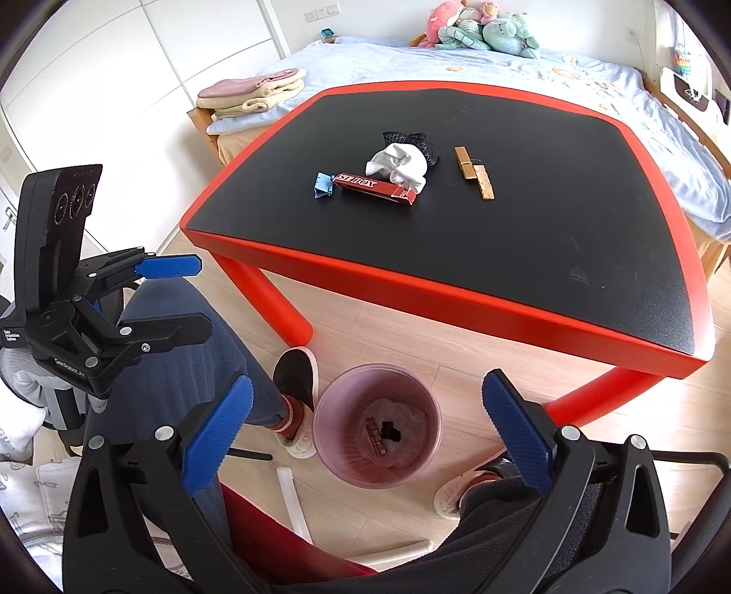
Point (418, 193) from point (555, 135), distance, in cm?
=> Roughly 26.3 cm in a straight line.
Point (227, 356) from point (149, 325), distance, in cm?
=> Roughly 21.9 cm in a straight line.
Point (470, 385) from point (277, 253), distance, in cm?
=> Roughly 52.6 cm in a straight line.
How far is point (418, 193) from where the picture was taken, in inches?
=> Around 10.4 in.
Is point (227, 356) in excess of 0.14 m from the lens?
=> yep
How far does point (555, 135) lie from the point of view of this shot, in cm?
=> The depth is 29.2 cm.
